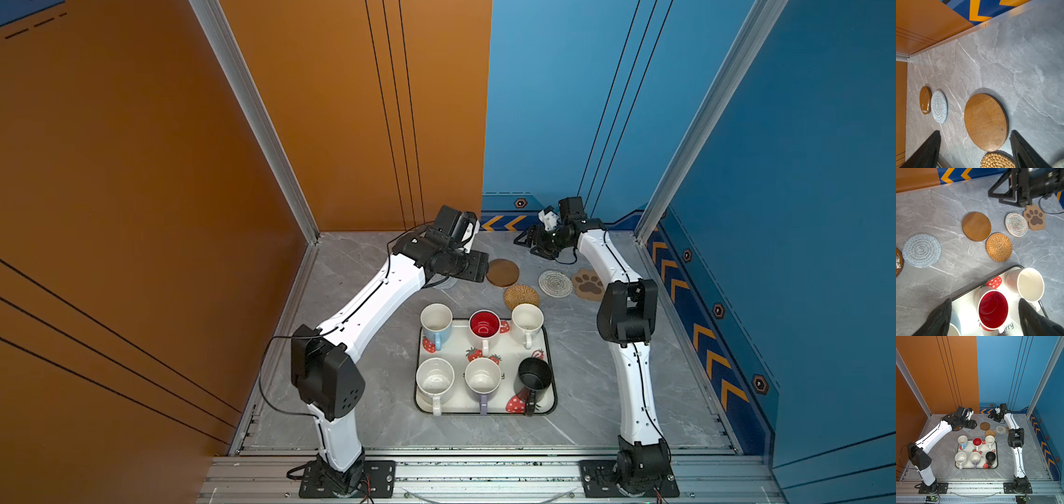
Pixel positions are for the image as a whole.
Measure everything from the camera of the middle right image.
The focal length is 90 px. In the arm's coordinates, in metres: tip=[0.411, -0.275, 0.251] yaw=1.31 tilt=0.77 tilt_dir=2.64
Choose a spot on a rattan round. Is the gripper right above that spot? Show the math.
Rattan round: pixel (998, 247)
Spot straight below the gripper: (968, 286)
Error right in the picture ~ 0.108 m
Error up in the picture ~ 0.131 m
Picture right, in the arm's axes = (cos(yaw), sin(yaw)) = (cos(1.31), sin(1.31)) = (0.258, 0.966)
Picture up, in the arm's axes = (-sin(yaw), cos(yaw)) = (-0.966, 0.258)
Move = error right * picture right + error up * picture up = 0.108 * (0.258, 0.966) + 0.131 * (-0.966, 0.258) = (-0.099, 0.138) m
New position = tip + move = (0.411, -0.275) + (-0.099, 0.138) = (0.312, -0.137) m
Length of the move = sqrt((-0.099)**2 + 0.138**2) = 0.170 m
Lined up (within 0.02 m)? 0.170 >= 0.02, so no
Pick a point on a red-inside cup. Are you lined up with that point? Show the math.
Red-inside cup: pixel (992, 311)
Spot straight below the gripper: (968, 286)
Error right in the picture ~ 0.077 m
Error up in the picture ~ -0.071 m
Picture right, in the arm's axes = (cos(yaw), sin(yaw)) = (cos(1.31), sin(1.31)) = (0.258, 0.966)
Picture up, in the arm's axes = (-sin(yaw), cos(yaw)) = (-0.966, 0.258)
Move = error right * picture right + error up * picture up = 0.077 * (0.258, 0.966) + (-0.071) * (-0.966, 0.258) = (0.088, 0.056) m
New position = tip + move = (0.411, -0.275) + (0.088, 0.056) = (0.499, -0.219) m
Length of the move = sqrt(0.088**2 + 0.056**2) = 0.104 m
Lined up (within 0.02 m)? 0.104 >= 0.02, so no
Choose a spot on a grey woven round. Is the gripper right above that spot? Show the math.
Grey woven round: pixel (921, 250)
Spot straight below the gripper: (968, 286)
Error right in the picture ~ -0.151 m
Error up in the picture ~ 0.106 m
Picture right, in the arm's axes = (cos(yaw), sin(yaw)) = (cos(1.31), sin(1.31)) = (0.258, 0.966)
Picture up, in the arm's axes = (-sin(yaw), cos(yaw)) = (-0.966, 0.258)
Move = error right * picture right + error up * picture up = -0.151 * (0.258, 0.966) + 0.106 * (-0.966, 0.258) = (-0.141, -0.119) m
New position = tip + move = (0.411, -0.275) + (-0.141, -0.119) = (0.270, -0.394) m
Length of the move = sqrt((-0.141)**2 + (-0.119)**2) = 0.185 m
Lined up (within 0.02 m)? 0.185 >= 0.02, so no
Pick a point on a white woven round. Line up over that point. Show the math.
White woven round: pixel (1016, 224)
Spot straight below the gripper: (968, 286)
Error right in the picture ~ 0.189 m
Error up in the picture ~ 0.231 m
Picture right, in the arm's axes = (cos(yaw), sin(yaw)) = (cos(1.31), sin(1.31)) = (0.258, 0.966)
Picture up, in the arm's axes = (-sin(yaw), cos(yaw)) = (-0.966, 0.258)
Move = error right * picture right + error up * picture up = 0.189 * (0.258, 0.966) + 0.231 * (-0.966, 0.258) = (-0.174, 0.242) m
New position = tip + move = (0.411, -0.275) + (-0.174, 0.242) = (0.237, -0.033) m
Length of the move = sqrt((-0.174)**2 + 0.242**2) = 0.298 m
Lined up to begin with (within 0.02 m)? 0.298 >= 0.02, so no
